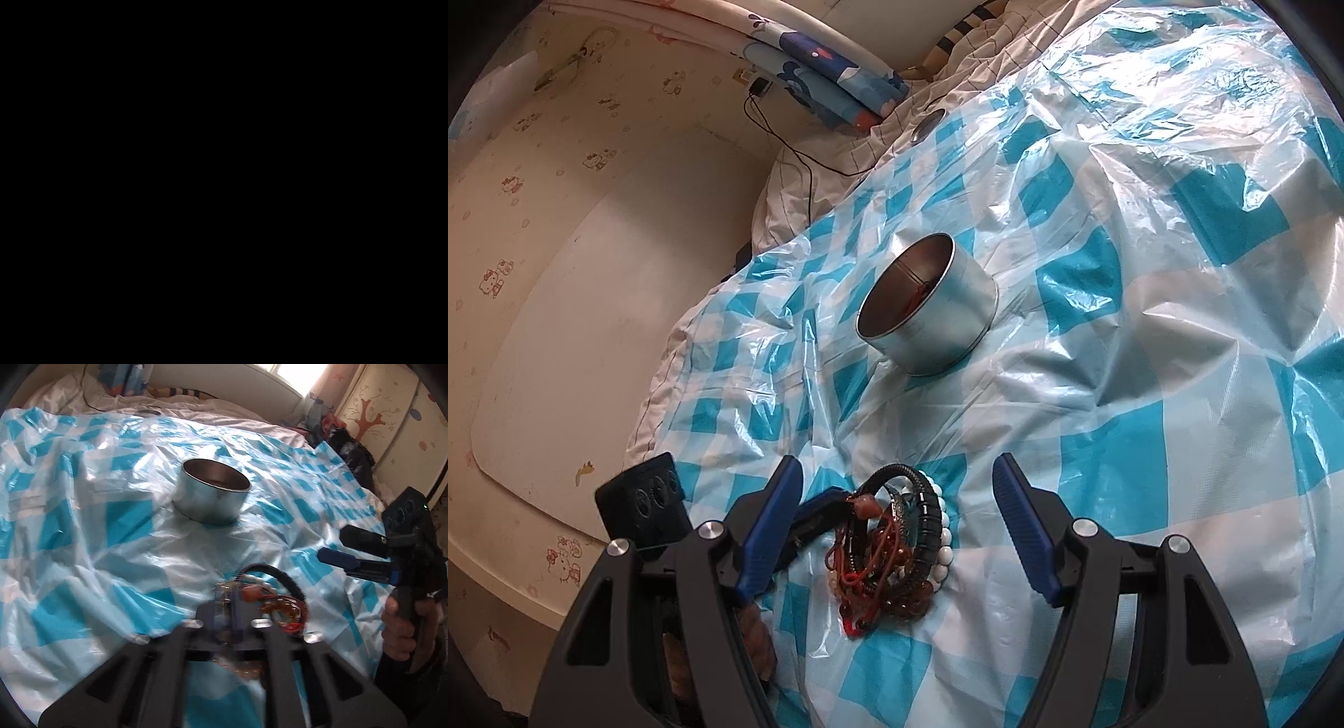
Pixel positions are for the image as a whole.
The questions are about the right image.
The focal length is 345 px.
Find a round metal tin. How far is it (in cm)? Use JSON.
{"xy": [930, 305], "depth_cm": 20.3}
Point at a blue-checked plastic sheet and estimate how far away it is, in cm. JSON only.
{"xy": [1149, 347], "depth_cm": 11.9}
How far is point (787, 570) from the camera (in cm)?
22.6
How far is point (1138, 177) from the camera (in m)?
0.138
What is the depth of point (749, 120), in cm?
90.0
